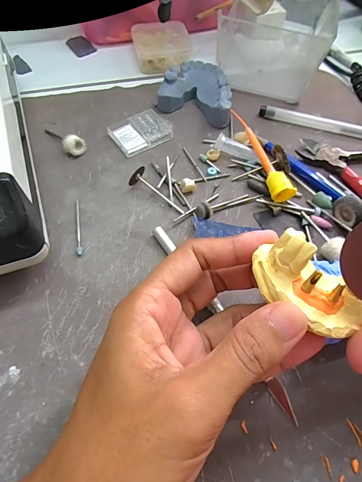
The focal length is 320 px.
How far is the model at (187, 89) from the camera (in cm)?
28.3
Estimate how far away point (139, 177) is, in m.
0.23
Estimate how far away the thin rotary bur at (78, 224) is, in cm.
22.2
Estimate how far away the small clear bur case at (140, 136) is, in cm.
26.9
